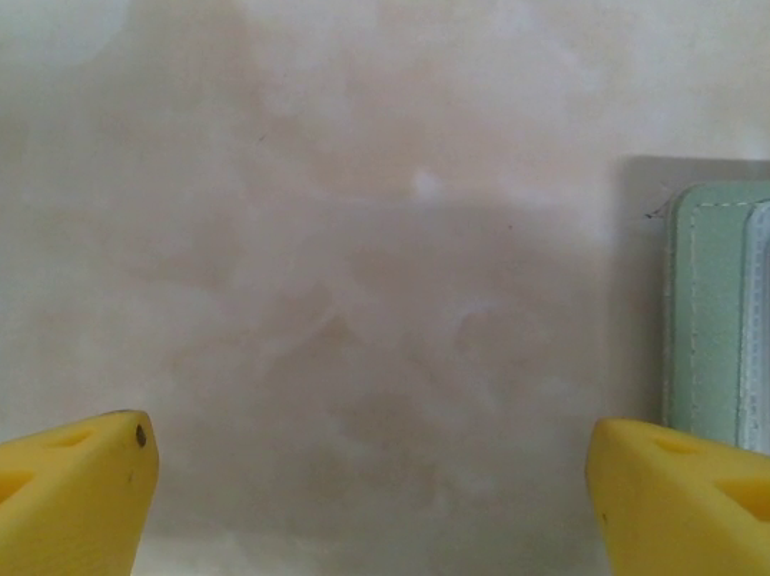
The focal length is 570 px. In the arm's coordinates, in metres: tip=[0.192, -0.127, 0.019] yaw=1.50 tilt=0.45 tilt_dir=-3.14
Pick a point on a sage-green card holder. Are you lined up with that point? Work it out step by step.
Sage-green card holder: at (750, 275)
Spot straight below the gripper: (373, 420)
Gap right in the image ≈ 0.061 m
Gap up in the image ≈ 0.028 m
Image right, in the arm's axes = (cos(yaw), sin(yaw)) = (cos(1.50), sin(1.50)) = (0.071, 0.997)
Image up, in the arm's axes = (-sin(yaw), cos(yaw)) = (-0.997, 0.071)
Move = gap right × image right + gap up × image up = 0.061 × (0.071, 0.997) + 0.028 × (-0.997, 0.071) = (-0.024, 0.063) m
New position = tip + move = (0.192, -0.127) + (-0.024, 0.063) = (0.168, -0.064) m
Length of the move = √((-0.024)² + 0.063²) = 0.067 m
Lined up (within 0.02 m)? 0.067 ≥ 0.02, so no
